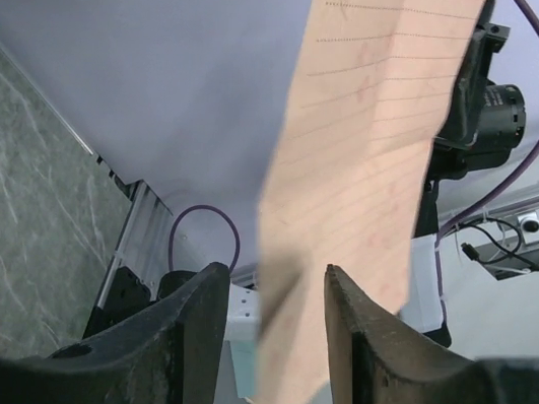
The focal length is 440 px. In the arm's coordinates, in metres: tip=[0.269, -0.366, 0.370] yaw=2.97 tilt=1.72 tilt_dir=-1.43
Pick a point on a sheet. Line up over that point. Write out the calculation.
Sheet: pixel (391, 20)
Spot straight below the gripper: (275, 270)
Gap right in the image ≈ -0.048 m, after correcting for the viewing angle (in raw pixels, the point is right of the landing spot)
Gap up in the image ≈ 0.049 m
Image right, in the arm's axes = (cos(yaw), sin(yaw)) = (cos(2.97), sin(2.97)) = (-0.985, 0.171)
Image up, in the arm's axes = (-sin(yaw), cos(yaw)) = (-0.171, -0.985)
Move = gap right × image right + gap up × image up = -0.048 × (-0.985, 0.171) + 0.049 × (-0.171, -0.985) = (0.039, -0.056) m
New position = tip + move = (0.269, -0.366) + (0.039, -0.056) = (0.308, -0.422) m
Length of the move = √(0.039² + (-0.056)²) = 0.068 m
Lined up before the move (within 0.02 m)? 0.068 ≥ 0.02, so no
